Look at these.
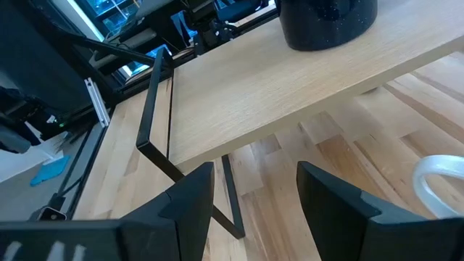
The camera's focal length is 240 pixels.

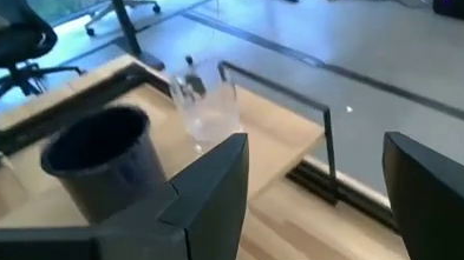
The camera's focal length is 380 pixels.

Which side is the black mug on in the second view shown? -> Left.
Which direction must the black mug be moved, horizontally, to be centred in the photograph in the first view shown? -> Left.
